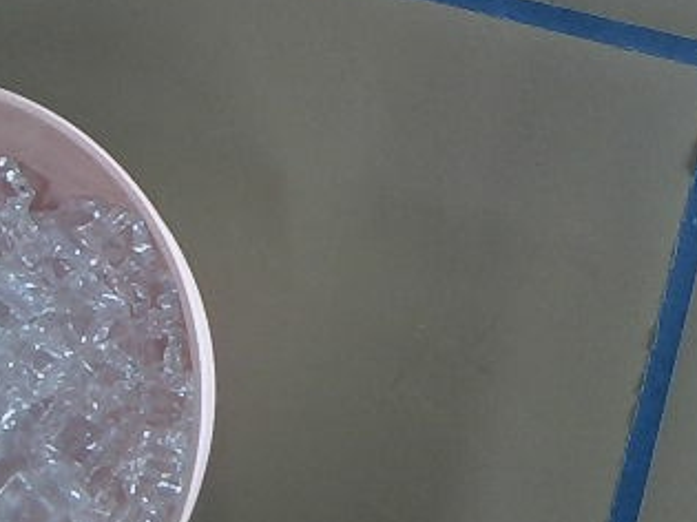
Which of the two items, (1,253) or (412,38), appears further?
(412,38)

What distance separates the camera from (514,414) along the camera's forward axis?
1.257ft

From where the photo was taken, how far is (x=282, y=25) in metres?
0.408

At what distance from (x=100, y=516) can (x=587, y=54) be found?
0.244 m

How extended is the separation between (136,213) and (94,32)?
104mm

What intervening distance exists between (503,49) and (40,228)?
0.184m

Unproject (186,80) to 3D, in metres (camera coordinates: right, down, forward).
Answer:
(-0.064, -0.072, 0.412)

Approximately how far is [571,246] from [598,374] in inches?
1.93

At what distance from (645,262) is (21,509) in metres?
0.238

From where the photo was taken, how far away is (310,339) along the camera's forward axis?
397mm

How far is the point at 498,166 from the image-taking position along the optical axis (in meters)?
0.391

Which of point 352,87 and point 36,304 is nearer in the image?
point 36,304

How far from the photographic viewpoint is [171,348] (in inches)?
14.72

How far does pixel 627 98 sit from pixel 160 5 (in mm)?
190

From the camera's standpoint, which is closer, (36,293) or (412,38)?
(36,293)

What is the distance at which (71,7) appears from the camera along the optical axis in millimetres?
421

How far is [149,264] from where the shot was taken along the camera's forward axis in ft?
1.223

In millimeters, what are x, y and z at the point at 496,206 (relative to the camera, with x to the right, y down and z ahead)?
(57, -21, 390)

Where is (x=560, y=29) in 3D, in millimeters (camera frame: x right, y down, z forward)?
(83, -91, 391)

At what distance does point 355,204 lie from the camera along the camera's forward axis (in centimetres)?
39.8

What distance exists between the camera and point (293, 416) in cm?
39.5
